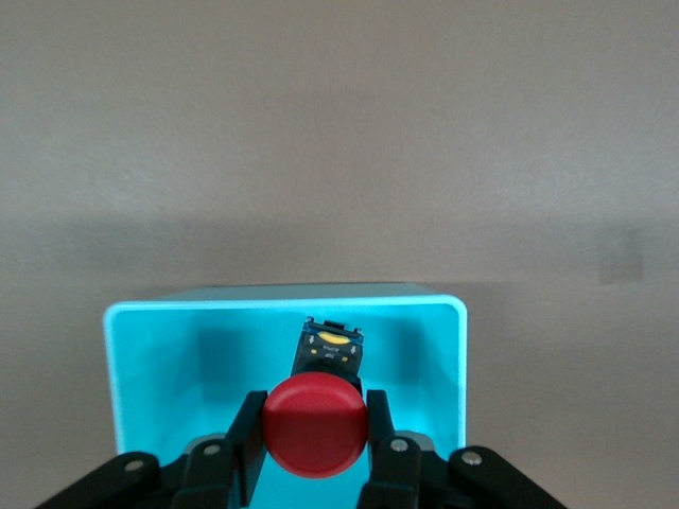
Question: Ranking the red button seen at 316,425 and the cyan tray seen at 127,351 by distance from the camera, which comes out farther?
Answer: Of the red button seen at 316,425 and the cyan tray seen at 127,351, the camera is farther from the cyan tray.

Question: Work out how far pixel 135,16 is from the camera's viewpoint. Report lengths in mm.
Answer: Relative to the camera, pixel 135,16 sits at a depth of 213 millimeters.

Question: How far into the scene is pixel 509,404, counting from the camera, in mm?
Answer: The picture puts pixel 509,404 at a depth of 234 millimeters.

